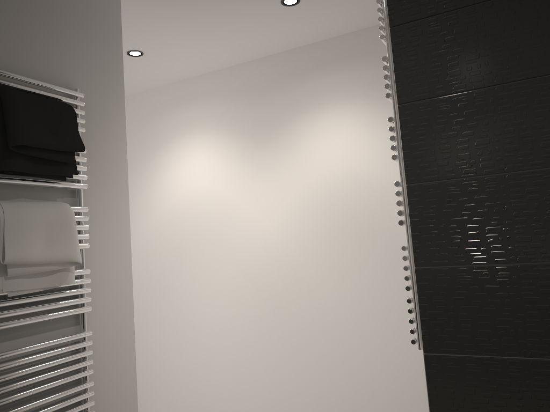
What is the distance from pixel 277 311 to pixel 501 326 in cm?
187

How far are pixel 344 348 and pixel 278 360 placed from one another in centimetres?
47

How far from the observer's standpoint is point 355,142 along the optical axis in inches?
117

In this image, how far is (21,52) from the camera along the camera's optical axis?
170 centimetres

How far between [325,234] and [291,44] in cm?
127

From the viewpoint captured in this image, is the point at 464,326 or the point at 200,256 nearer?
the point at 464,326

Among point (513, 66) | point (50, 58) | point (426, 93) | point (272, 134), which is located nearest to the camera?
point (513, 66)

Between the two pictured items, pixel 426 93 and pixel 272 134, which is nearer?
pixel 426 93

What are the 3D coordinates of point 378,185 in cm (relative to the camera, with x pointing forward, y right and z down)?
(288, 63, -3)

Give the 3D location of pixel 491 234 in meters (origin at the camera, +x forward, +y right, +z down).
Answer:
(1.49, 0.68, 0.14)

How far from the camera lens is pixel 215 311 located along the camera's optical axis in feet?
11.1

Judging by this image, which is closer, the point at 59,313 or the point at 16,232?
the point at 16,232

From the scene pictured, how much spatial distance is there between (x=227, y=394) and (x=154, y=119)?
2.12 meters

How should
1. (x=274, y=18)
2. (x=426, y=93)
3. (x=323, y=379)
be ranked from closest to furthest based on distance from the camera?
(x=426, y=93) < (x=274, y=18) < (x=323, y=379)

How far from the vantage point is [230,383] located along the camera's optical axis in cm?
329

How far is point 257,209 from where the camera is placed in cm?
327

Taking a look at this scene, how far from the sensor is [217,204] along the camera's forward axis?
3.43 metres

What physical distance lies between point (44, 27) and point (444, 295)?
1.73 meters

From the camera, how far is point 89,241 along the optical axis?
6.13 feet

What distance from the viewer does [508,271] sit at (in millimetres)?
1458

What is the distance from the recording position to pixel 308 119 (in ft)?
10.3

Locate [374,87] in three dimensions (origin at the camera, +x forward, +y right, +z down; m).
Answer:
(2.93, 0.61, -0.63)

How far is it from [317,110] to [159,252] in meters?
1.64
